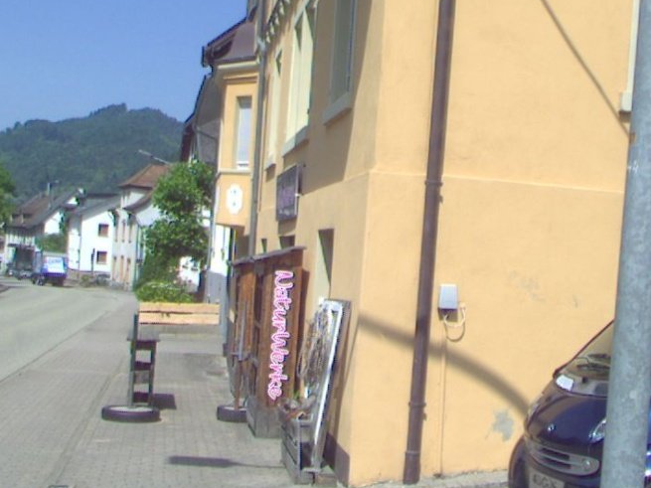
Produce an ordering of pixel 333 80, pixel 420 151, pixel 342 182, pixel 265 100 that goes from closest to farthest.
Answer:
pixel 420 151 → pixel 342 182 → pixel 333 80 → pixel 265 100

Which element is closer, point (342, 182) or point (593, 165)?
point (593, 165)

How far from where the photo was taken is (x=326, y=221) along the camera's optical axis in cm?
930

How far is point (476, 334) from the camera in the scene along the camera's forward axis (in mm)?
7567

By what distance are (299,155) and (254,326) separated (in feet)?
7.46

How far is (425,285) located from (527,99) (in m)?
1.64

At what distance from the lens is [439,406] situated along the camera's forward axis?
7.50 m

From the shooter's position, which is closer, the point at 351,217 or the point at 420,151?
the point at 420,151

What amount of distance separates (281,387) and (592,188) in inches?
152

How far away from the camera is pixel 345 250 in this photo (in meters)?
8.23

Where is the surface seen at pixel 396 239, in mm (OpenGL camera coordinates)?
(540, 35, -7463)

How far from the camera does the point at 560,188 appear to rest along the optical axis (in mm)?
7673

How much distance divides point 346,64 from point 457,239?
9.52 feet

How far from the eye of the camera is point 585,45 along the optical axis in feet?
25.4

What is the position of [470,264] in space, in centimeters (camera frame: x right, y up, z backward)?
(112, -16, -753)

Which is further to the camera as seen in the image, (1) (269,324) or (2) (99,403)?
(2) (99,403)

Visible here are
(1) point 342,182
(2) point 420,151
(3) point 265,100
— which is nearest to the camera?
(2) point 420,151

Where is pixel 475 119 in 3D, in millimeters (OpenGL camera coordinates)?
(1165, 923, -7594)

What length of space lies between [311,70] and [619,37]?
506cm

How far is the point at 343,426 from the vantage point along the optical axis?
7691mm

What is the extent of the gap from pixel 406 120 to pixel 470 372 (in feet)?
6.32

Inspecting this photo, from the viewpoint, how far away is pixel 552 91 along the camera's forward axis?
25.3ft

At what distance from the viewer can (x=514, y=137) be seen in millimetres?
7651
